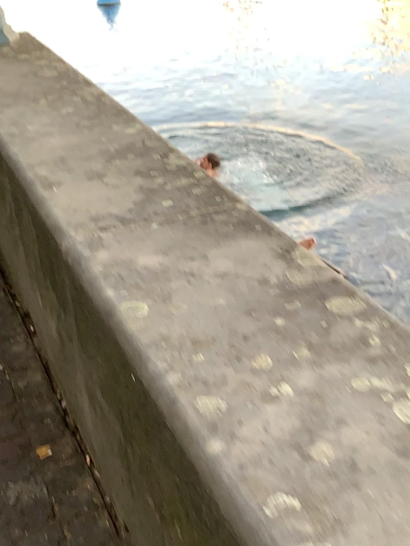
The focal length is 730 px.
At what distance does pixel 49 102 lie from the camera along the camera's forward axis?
245cm

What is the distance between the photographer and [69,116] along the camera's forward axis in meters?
2.31

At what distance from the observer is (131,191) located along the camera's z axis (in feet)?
5.74

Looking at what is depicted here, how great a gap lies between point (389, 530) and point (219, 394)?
0.33 m

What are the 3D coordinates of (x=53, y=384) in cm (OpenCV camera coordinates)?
(-49, 36, 232)

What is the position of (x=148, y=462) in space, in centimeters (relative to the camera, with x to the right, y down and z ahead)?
(-10, 32, 120)

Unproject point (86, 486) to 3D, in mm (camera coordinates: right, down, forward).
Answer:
(-310, 561, 1885)

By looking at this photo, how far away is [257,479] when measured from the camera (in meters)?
0.90

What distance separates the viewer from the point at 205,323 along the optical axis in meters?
1.23

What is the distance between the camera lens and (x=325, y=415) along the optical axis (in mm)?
1004

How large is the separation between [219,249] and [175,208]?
0.78 ft

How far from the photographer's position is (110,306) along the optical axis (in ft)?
4.26

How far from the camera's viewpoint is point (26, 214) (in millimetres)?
1968

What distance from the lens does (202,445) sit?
969 millimetres
